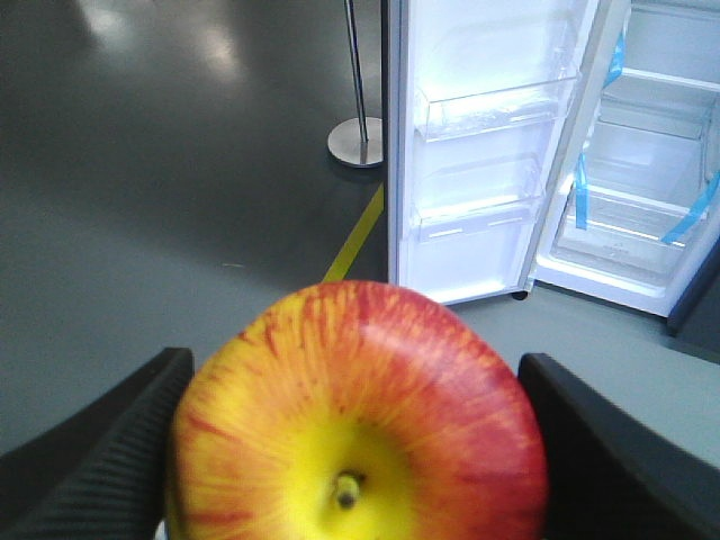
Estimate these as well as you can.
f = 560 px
Which sits further from the lens, point (231, 187) or point (635, 101)?
Answer: Point (231, 187).
Give the depth of point (350, 74) relative to the camera. Give it in m.
Answer: Roughly 2.39 m.
Along the viewing direction, how far away is point (128, 114)? Give it in m.
Answer: Roughly 2.28 m.
what depth is point (253, 246) at
Give it in m.
Answer: Roughly 1.74 m.
At what distance from the camera does point (642, 322) appear? Give it in m.
Answer: Roughly 1.48 m.
What distance separates point (635, 101) from point (231, 187)? Give it in m.
Answer: Roughly 1.28 m.
I'd like the distance from the camera to point (419, 284). Give it in m.
Answer: Roughly 1.39 m.
What's the length of the vector from point (350, 74) to point (253, 246)? Give it in m.
Answer: Roughly 1.03 m.
